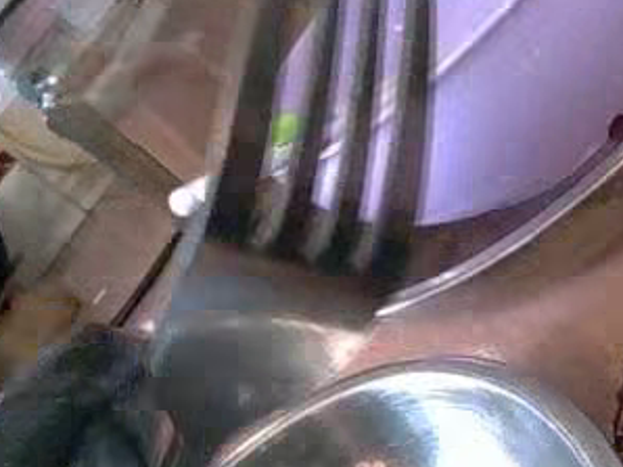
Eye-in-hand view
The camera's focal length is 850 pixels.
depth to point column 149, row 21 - 35 cm.
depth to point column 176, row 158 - 37 cm.
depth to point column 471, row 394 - 16 cm.
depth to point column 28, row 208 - 77 cm.
